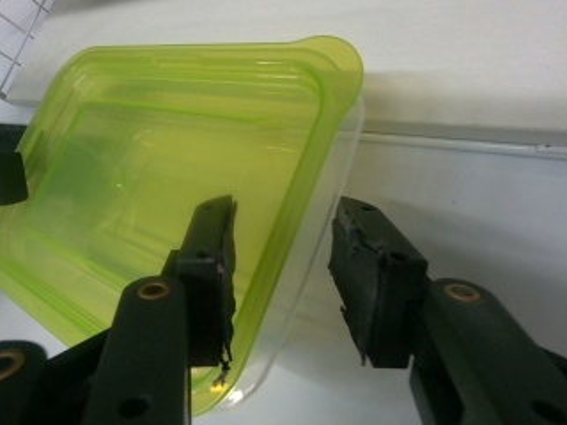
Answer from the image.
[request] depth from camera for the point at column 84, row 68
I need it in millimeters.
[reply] 176 millimeters
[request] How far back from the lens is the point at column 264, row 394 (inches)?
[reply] 5.3 inches
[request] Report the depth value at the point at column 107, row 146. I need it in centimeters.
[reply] 19.1 centimeters
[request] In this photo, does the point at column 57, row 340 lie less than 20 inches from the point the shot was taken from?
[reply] yes
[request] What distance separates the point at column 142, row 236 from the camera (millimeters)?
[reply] 173 millimeters
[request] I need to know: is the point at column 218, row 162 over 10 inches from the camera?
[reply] no
